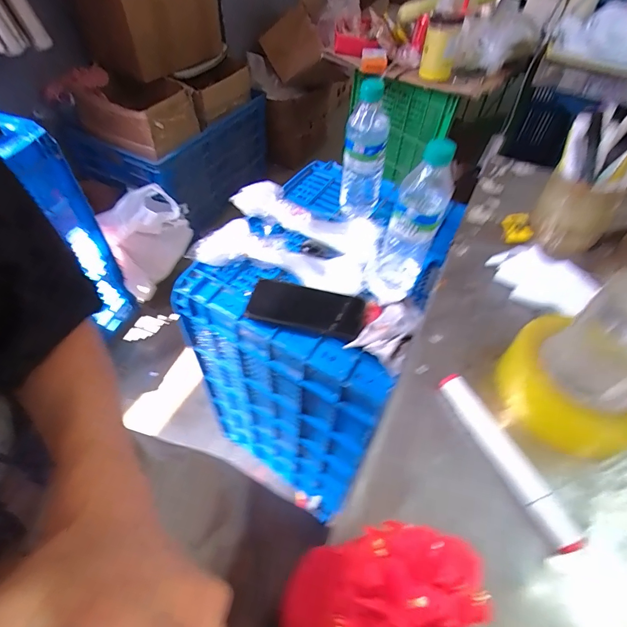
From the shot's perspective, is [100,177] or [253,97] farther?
[253,97]

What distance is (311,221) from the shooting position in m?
0.635

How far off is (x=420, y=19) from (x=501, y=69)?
0.976 feet

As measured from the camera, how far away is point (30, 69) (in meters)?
1.307

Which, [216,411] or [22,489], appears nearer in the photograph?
[22,489]

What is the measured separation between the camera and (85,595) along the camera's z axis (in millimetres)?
148

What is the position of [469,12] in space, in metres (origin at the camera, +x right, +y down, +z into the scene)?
(0.422, -0.816, 1.031)

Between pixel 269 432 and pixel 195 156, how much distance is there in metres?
1.256

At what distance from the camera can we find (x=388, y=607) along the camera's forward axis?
195 mm

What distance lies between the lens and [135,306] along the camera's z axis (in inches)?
54.17

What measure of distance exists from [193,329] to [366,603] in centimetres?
52.9

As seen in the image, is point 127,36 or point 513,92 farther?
point 513,92

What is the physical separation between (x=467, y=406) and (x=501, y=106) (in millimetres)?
1839

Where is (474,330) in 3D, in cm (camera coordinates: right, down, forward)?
(17.7, 1.8, 42.3)

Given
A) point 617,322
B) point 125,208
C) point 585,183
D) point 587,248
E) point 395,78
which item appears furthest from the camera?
point 125,208

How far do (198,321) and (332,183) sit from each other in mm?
397

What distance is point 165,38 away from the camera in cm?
133.3

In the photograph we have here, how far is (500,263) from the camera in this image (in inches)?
18.46

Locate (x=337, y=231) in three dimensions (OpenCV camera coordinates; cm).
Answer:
(4.0, -13.6, 63.1)

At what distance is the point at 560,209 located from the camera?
47.8 cm

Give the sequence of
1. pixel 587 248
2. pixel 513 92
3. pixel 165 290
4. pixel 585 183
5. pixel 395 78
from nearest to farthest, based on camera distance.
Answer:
1. pixel 585 183
2. pixel 587 248
3. pixel 395 78
4. pixel 165 290
5. pixel 513 92

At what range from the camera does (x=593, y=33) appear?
931mm

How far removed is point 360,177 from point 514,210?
0.236 metres
